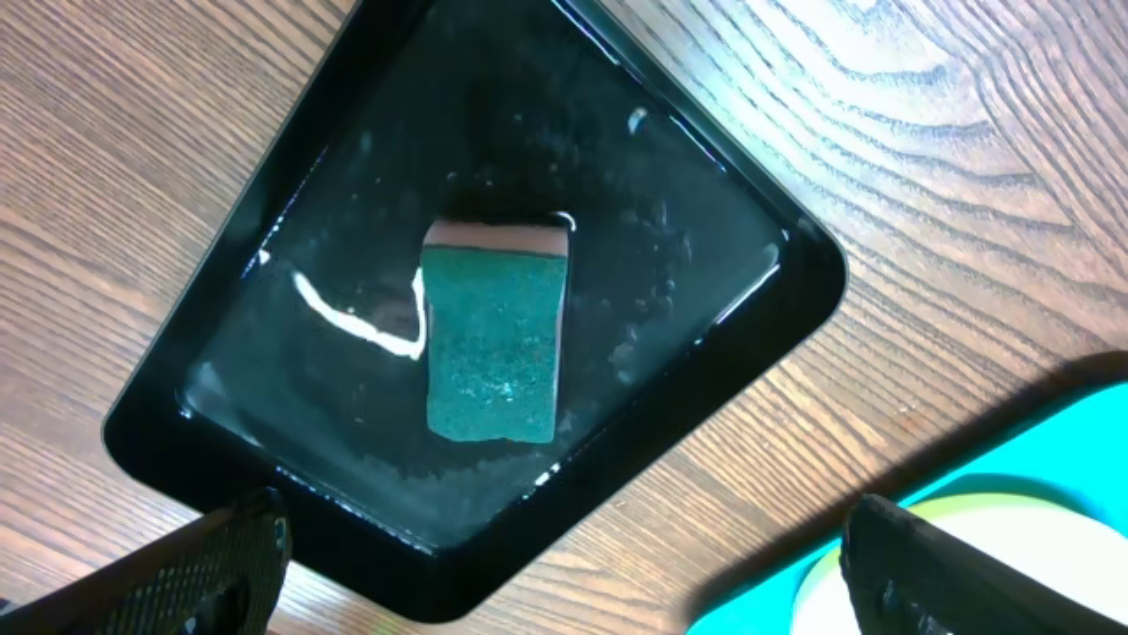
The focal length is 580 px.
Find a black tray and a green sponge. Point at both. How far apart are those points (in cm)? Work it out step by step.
Black tray: at (490, 108), depth ≈ 21.3 cm
Green sponge: at (496, 265), depth ≈ 21.2 cm
Difference in the image plane ≈ 5.9 cm
Depth difference = 21.3 − 21.2 = 0.1 cm
Total distance = √(difference in the image plane² + depth difference²) = √(5.9² + 0.1²) = 5.9 cm
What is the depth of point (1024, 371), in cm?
26.9
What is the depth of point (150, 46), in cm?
20.8
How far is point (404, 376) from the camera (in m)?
0.269
